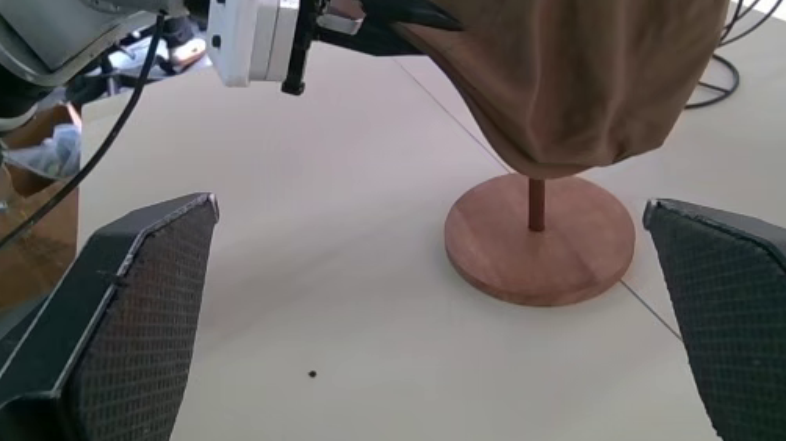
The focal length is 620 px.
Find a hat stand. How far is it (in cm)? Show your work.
Position in the image: (526, 254)
Edges: (444, 235), (633, 246)
Size in pixels = √((633 - 444)² + (246 - 235)²) = 189 px
Real size ≈ 13.5 cm
Distance = focal length × real size / size in pixels = 620 × 13.5 / 189 = 44.3 cm
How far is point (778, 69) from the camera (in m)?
0.603
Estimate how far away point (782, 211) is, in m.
0.452
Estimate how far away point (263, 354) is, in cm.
43.0
